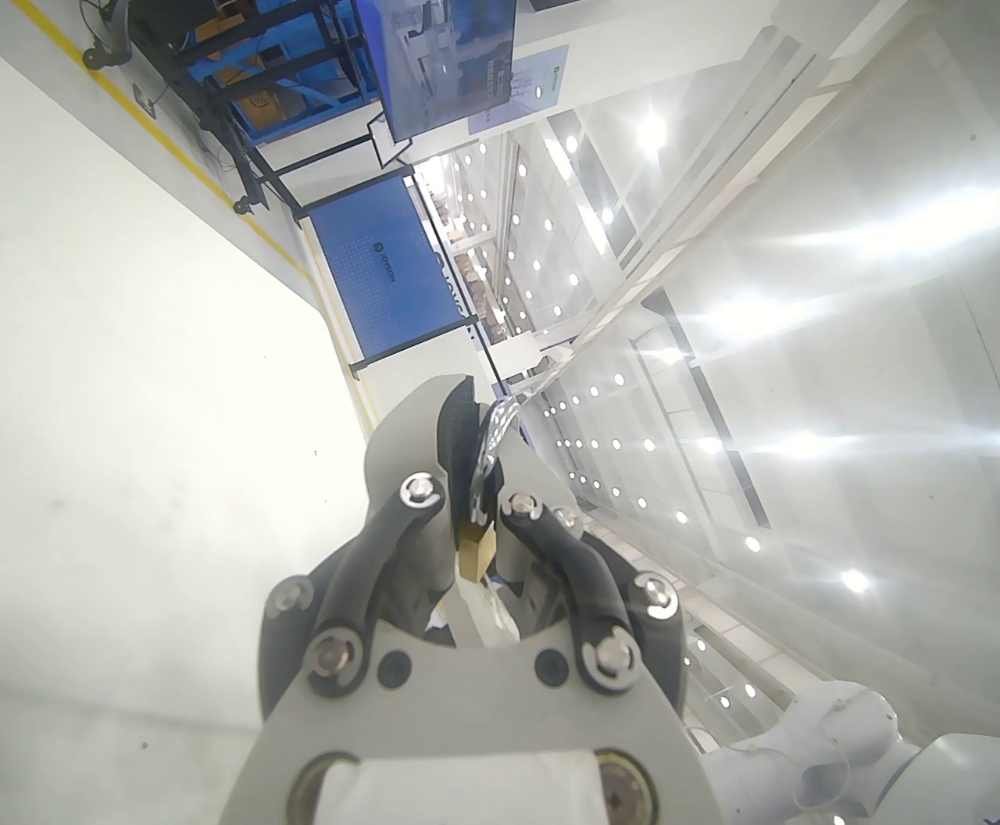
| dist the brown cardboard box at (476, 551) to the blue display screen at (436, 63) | 263.8 centimetres |
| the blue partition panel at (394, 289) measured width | 89.4 centimetres |
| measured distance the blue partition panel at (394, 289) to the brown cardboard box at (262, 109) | 145.2 centimetres |
